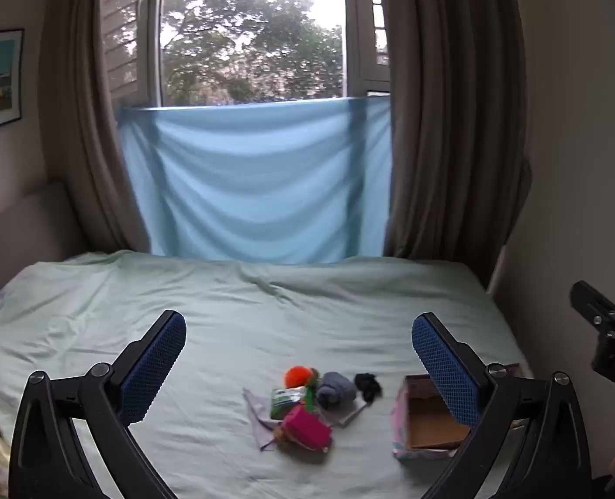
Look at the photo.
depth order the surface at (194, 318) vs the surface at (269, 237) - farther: The surface at (269, 237).
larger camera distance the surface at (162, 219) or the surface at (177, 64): The surface at (162, 219).
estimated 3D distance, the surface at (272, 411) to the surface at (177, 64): 135.2 centimeters.
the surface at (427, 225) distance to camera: 94.2 centimeters.
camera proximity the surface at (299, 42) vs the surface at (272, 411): The surface at (272, 411).
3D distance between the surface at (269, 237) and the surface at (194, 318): 56.1 centimeters.
